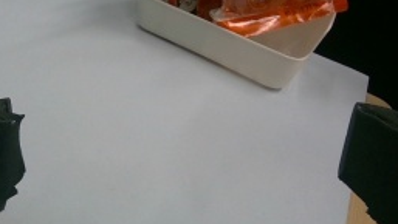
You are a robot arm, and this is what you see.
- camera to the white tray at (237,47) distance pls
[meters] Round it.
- 0.40 m.
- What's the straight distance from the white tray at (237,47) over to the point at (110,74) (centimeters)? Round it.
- 15 cm.
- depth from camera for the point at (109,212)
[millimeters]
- 219 mm.
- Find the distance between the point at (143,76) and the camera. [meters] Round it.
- 0.36 m.
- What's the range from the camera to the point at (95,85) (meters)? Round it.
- 0.32 m.
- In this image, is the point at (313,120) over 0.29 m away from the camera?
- Yes.
